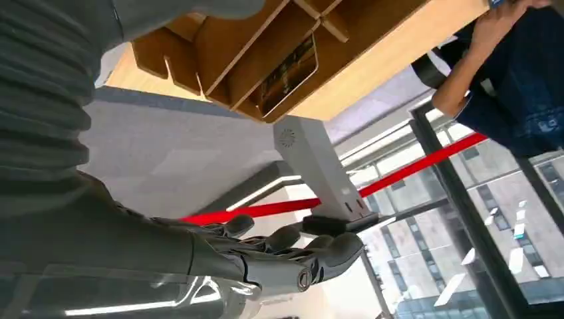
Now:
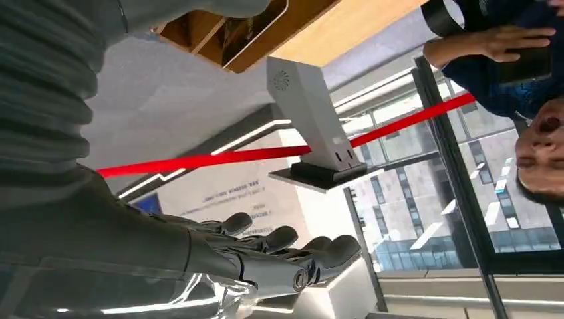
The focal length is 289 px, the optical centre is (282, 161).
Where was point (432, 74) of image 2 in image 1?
[429, 123]
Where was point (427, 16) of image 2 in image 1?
[418, 71]
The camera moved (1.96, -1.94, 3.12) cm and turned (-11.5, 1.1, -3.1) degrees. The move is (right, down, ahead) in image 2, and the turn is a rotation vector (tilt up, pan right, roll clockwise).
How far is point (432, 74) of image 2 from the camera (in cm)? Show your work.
Match in image 1: (429, 123)
Lens distortion: small
Corrected for the turn = (429, 123) rotated by (11.5, -1.1, 3.1) degrees = (432, 71)
Shift in y = 71 - 74 = -3 px, too small to triangulate
Estimated depth ≈ 325.0 cm
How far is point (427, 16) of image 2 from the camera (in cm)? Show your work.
Match in image 1: (418, 71)
Lens distortion: small
Corrected for the turn = (418, 71) rotated by (11.5, -1.1, 3.1) degrees = (429, 12)
Shift in y = 12 - 16 = -4 px, too small to triangulate
Estimated depth ≈ 72.9 cm
